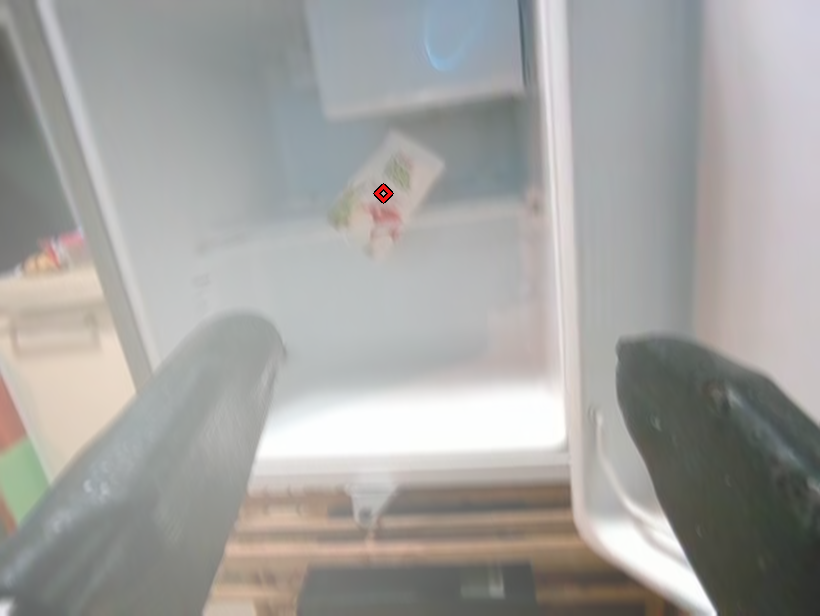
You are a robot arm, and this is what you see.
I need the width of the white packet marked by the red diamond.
0.073 meters
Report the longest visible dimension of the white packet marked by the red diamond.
0.112 meters
